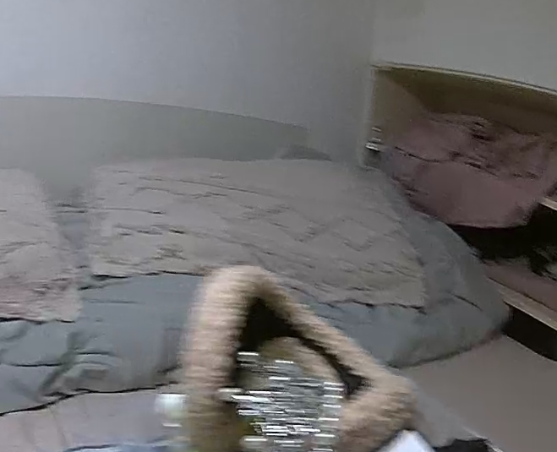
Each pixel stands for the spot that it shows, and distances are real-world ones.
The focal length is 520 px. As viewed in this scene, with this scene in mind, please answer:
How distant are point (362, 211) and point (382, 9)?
78.6cm

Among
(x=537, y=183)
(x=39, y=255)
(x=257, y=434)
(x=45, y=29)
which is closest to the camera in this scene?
(x=257, y=434)

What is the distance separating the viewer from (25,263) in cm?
66.7

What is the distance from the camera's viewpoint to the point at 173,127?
1.216 meters

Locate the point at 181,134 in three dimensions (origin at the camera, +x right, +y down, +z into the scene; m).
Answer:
(-0.220, -0.223, 1.227)

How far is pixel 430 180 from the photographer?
1403 mm

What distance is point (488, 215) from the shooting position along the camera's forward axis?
1.257 metres

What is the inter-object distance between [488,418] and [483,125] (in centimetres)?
88.1

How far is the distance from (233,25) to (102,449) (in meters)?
1.066

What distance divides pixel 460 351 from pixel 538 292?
351 millimetres

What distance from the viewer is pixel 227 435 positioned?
24.0 centimetres

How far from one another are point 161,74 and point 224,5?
0.838ft

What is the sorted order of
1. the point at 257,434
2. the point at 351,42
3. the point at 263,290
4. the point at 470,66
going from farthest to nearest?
the point at 351,42 > the point at 470,66 > the point at 263,290 > the point at 257,434

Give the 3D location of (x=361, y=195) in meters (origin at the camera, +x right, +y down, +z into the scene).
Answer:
(0.185, -0.073, 1.158)

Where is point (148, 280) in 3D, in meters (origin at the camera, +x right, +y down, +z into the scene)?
(-0.199, 0.083, 0.776)

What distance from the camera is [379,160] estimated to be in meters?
1.574

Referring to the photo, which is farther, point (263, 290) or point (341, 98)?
point (341, 98)

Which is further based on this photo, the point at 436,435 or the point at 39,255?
the point at 39,255

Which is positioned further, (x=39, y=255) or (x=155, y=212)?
(x=155, y=212)

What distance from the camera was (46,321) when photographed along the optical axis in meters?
0.653

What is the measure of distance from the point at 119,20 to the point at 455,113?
3.390ft

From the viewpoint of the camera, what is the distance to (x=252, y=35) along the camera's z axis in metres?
1.300

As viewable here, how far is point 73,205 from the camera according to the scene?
0.996 meters
